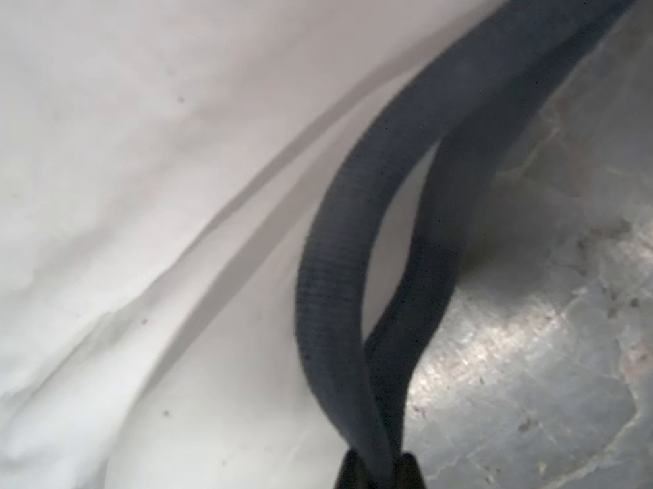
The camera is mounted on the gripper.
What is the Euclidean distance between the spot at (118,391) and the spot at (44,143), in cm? Straight line: 9.1 cm.
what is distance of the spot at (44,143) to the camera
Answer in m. It's about 0.162 m away.
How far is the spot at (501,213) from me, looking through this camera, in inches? About 4.4 in.
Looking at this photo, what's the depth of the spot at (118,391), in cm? Depth: 19.0 cm.
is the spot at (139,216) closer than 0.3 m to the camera yes
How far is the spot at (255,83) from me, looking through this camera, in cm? That's 12.6 cm.
